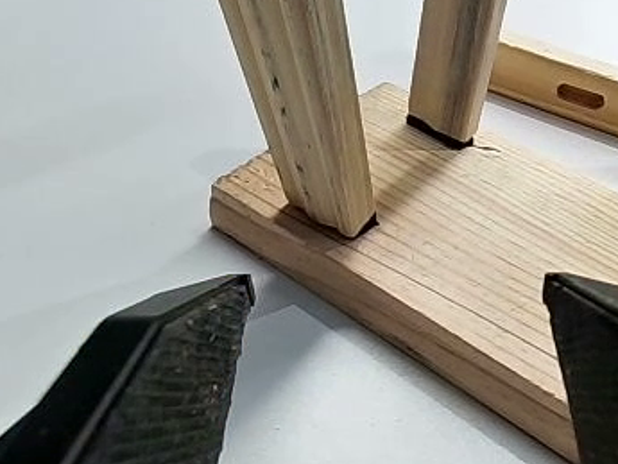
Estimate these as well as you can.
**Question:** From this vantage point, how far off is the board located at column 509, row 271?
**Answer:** Approx. 0.214 metres.

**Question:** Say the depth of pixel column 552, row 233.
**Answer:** Approx. 0.235 metres.

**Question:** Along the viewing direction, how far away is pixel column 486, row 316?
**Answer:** Approx. 0.194 metres.

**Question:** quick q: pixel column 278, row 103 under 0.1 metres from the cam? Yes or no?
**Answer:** No.

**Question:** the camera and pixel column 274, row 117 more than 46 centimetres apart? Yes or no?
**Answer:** No.

